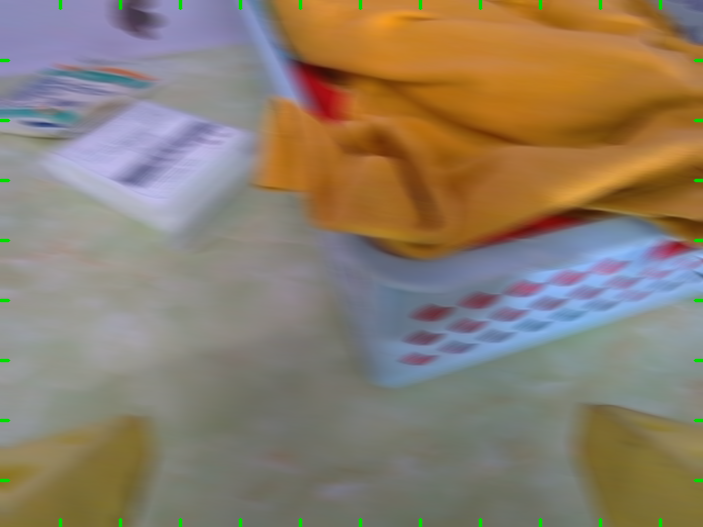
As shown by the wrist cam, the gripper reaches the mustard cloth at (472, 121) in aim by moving up.
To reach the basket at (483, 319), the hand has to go right.
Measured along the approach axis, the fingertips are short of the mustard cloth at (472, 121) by 9 cm.
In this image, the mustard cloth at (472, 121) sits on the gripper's right.
